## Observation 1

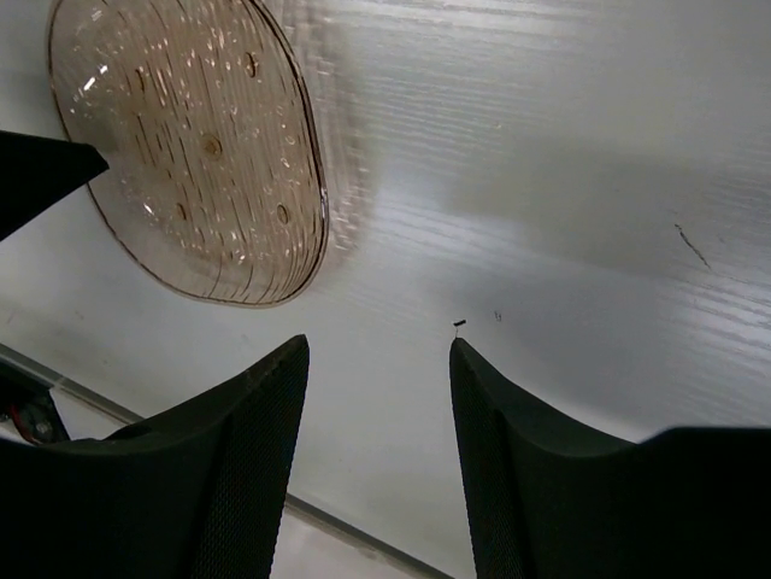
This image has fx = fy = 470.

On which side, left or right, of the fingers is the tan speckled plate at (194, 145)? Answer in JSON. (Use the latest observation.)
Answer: {"result": "left"}
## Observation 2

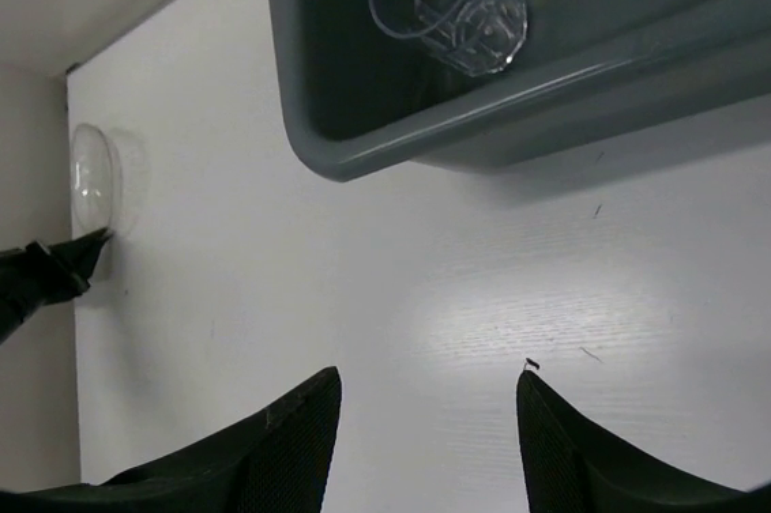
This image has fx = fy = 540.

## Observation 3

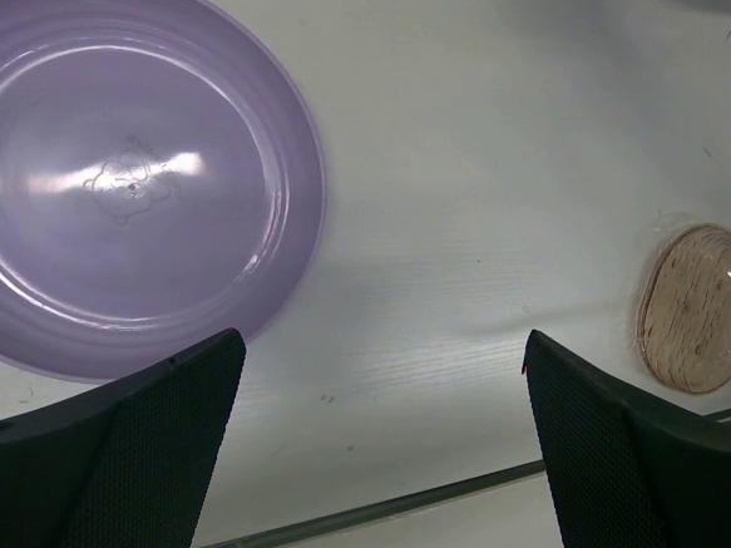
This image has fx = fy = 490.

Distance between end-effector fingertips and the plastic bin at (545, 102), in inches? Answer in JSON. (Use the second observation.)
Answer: {"result_in": 5.6}
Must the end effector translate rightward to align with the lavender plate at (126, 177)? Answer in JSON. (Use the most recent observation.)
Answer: {"result": false}
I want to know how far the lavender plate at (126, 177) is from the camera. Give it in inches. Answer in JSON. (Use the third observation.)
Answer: {"result_in": 10.1}
